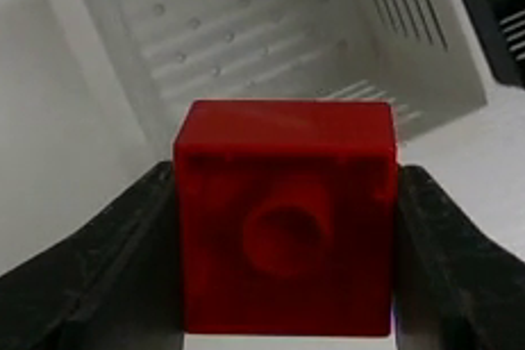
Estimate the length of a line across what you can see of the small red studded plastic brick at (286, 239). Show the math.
Real size ≈ 3.5 cm
Endpoints: (286, 101), (286, 332)
Size in the image = 332 - 101 = 231 px
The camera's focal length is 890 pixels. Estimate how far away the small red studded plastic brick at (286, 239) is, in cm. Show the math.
Distance = focal length · real size / size in the image = 890 · 3.5 / 231 = 13.5 cm
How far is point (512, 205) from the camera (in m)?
0.322
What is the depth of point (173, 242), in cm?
12.8
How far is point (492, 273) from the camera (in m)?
0.094
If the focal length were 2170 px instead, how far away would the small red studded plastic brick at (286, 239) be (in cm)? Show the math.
Distance = focal length · real size / size in the image = 2170 · 3.5 / 231 = 32.9 cm
